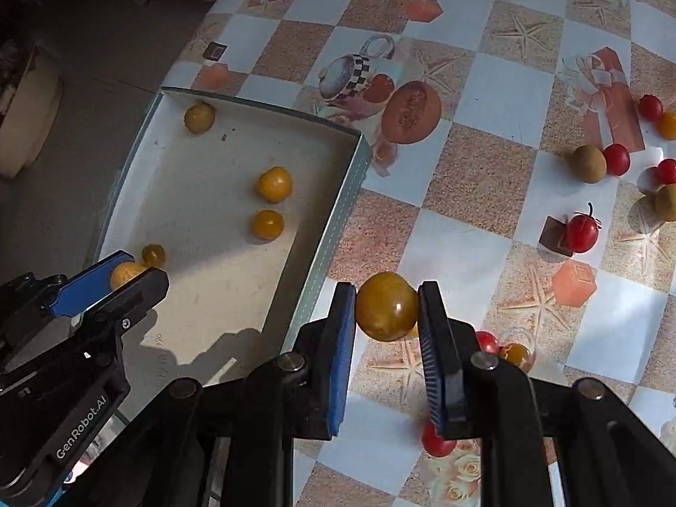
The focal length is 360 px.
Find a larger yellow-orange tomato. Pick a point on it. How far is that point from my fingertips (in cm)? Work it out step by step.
Where the fingertips would meet: at (387, 302), depth ≈ 12.9 cm
Larger yellow-orange tomato: at (385, 304), depth ≈ 11.1 cm
Forward = object depth - fingertip depth = 11.1 - 12.9 = -1.8 cm
Right of the fingertips ≈ -0.1 cm
Down from the fingertips ≈ -0.4 cm
Distance = √(forward² + right² + down²) = √((-1.8)² + (-0.1)² + (-0.4)²) = 1.8 cm
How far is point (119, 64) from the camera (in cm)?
124.1
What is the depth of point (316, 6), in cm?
30.3
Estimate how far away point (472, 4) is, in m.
0.269
